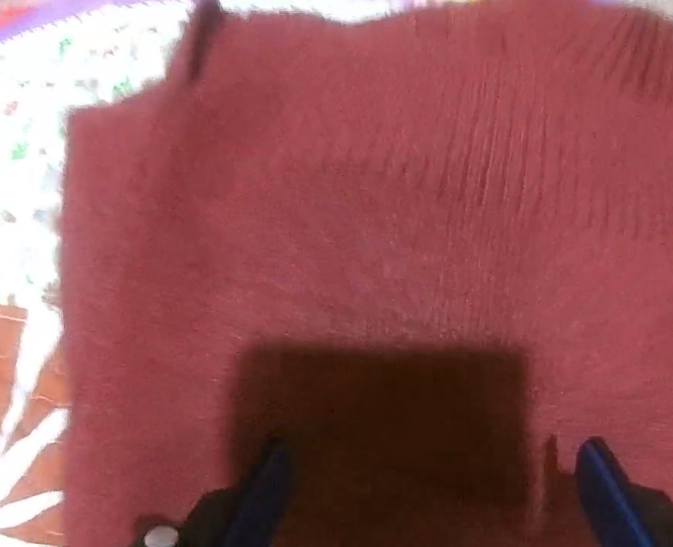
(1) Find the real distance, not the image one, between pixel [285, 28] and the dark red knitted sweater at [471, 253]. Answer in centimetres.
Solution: 12.6 cm.
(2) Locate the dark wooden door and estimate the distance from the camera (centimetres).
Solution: I can't spot any dark wooden door.
